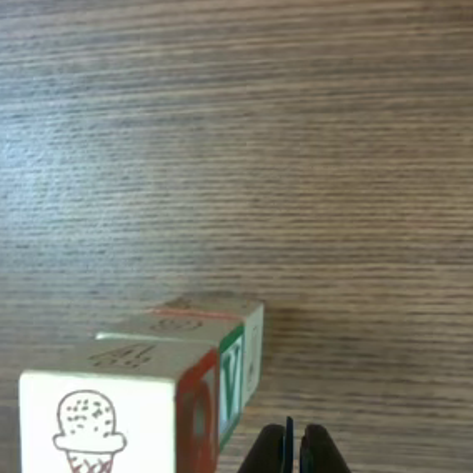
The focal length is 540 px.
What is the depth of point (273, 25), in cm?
17.7
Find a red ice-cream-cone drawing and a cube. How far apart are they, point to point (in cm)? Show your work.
Red ice-cream-cone drawing: at (87, 438), depth ≈ 9.7 cm
Cube: at (117, 403), depth ≈ 9.5 cm
Gap across the image ≈ 0.9 cm
Depth gap = 9.7 - 9.5 = 0.2 cm
Straight-line distance = sqrt(gap across the image^2 + depth gap^2) = sqrt(0.9^2 + 0.2^2) = 0.9 cm
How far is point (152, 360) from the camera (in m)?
0.108
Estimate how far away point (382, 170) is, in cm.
17.7
